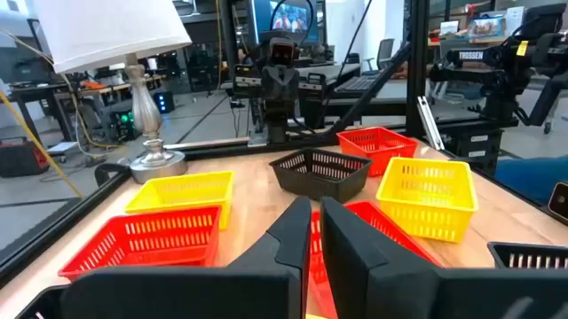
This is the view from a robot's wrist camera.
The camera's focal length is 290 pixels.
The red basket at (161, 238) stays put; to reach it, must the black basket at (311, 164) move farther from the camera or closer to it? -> closer
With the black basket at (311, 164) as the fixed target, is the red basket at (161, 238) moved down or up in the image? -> up
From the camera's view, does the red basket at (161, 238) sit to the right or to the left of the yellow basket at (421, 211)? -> left
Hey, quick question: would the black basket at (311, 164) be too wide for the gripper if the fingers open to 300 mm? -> no
